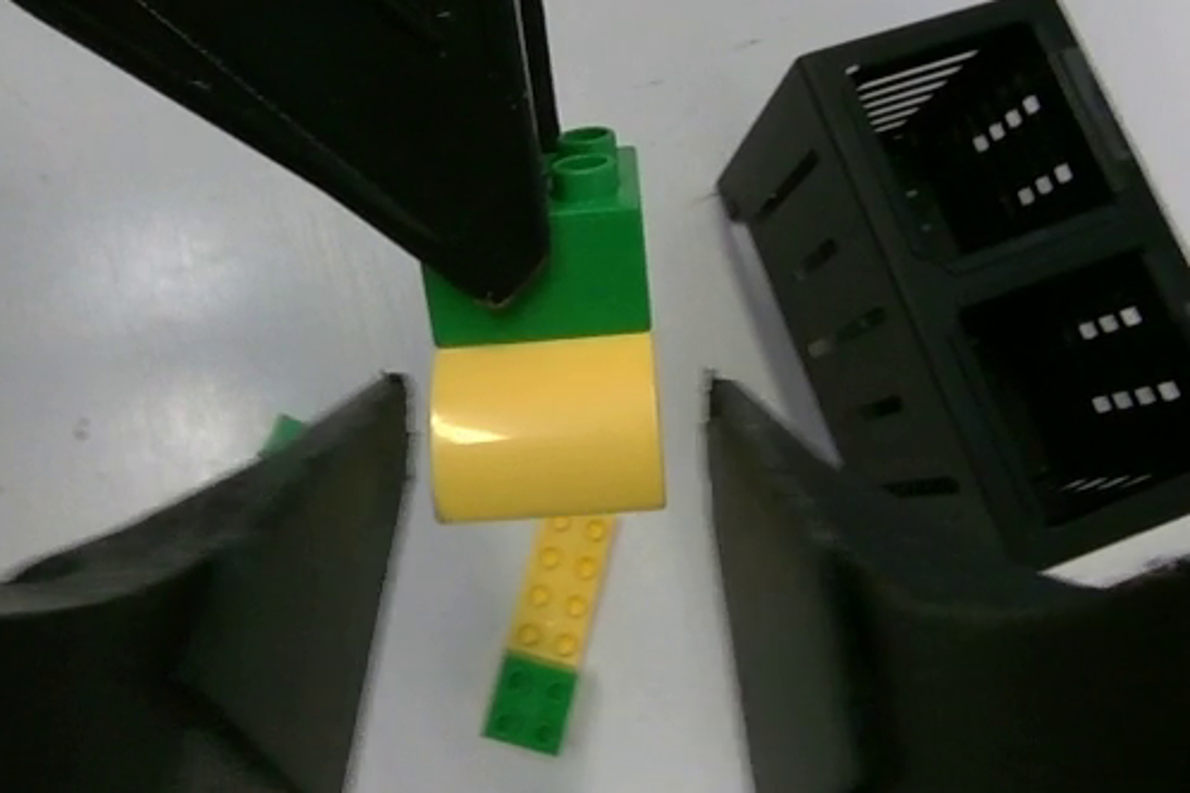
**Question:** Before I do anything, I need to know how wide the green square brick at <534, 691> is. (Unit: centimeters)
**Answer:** around 3.0 cm

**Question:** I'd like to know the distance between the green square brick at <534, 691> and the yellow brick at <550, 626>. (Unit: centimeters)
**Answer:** around 3.0 cm

